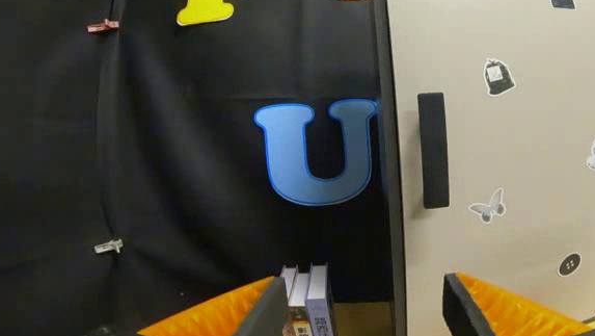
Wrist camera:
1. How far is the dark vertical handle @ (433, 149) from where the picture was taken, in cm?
34.3cm
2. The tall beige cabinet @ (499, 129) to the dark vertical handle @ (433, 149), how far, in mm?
97mm
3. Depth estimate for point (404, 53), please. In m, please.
0.362m
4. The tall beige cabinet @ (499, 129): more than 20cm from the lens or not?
yes
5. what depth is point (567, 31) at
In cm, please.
29.3cm
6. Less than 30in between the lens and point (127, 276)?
no
